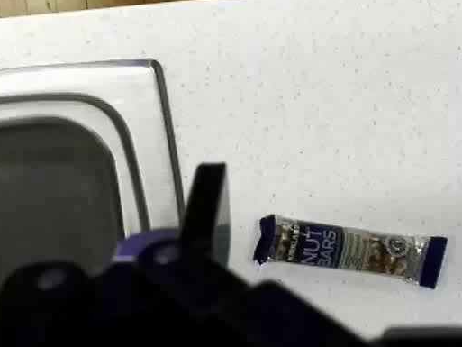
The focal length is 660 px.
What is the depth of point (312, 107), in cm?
54.5
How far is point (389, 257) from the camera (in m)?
0.55
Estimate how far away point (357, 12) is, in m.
0.54
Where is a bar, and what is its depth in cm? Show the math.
Location: (350, 250)
Edge pixels: (259, 237), (442, 263)
Apparent span = √((442 - 259)² + (263 - 237)²) = 185 px
Real span ≈ 16.2 cm
Depth = focal length × real span / apparent span = 660 × 16.2 / 185 = 57.8 cm
